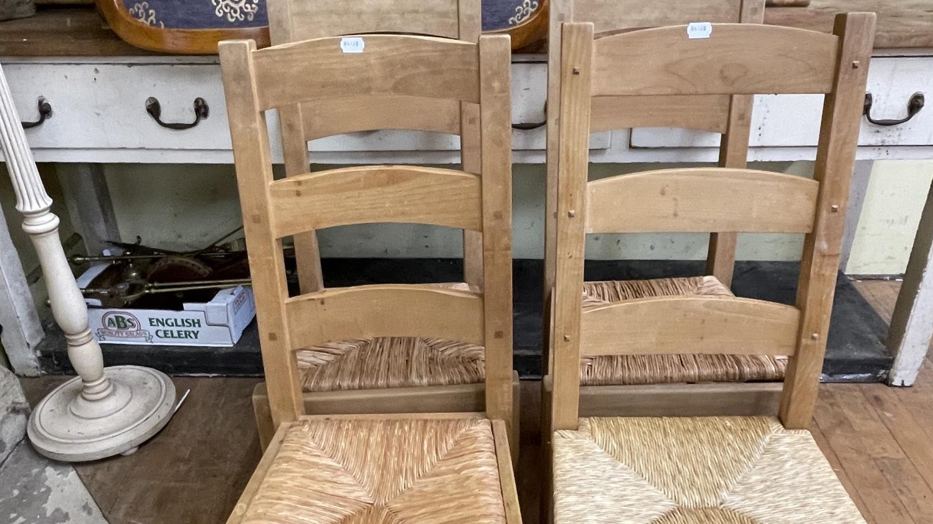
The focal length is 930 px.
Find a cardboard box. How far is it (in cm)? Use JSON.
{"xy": [171, 322], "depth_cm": 201.4}
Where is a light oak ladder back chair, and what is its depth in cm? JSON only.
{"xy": [716, 480], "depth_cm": 117.3}
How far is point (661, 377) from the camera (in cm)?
137.7
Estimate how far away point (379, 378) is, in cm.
138.2
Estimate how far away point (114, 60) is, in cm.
164.7
